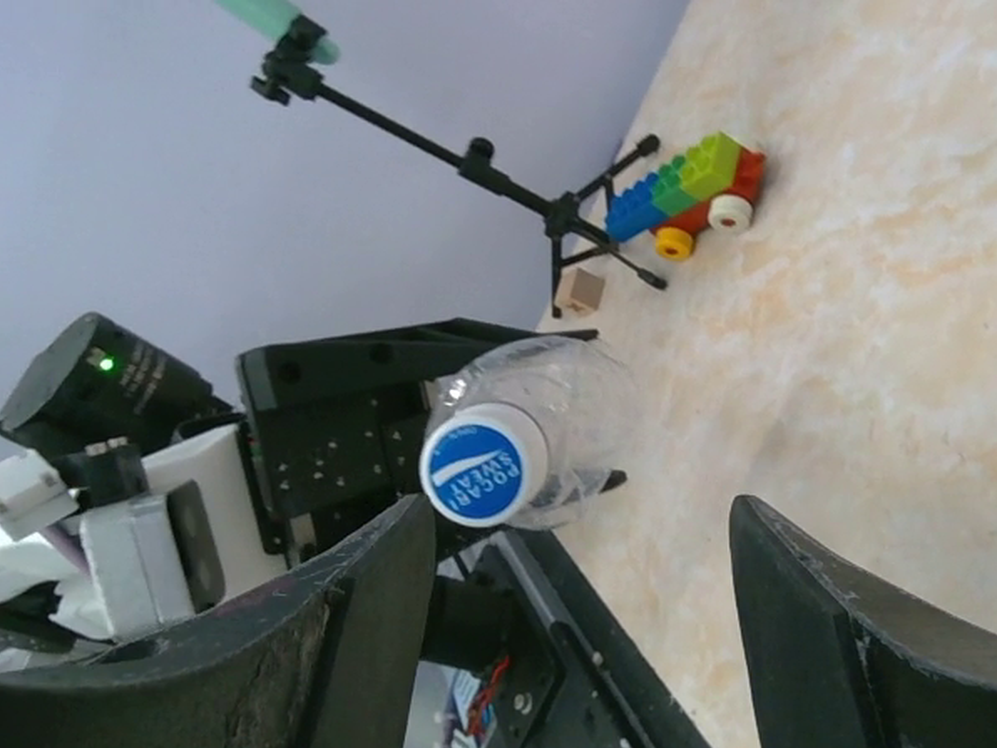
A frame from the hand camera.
### What lateral direction should the gripper take to approach the cap at pixel (485, 450)?
left

### The bottle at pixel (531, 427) left of the hand?
yes

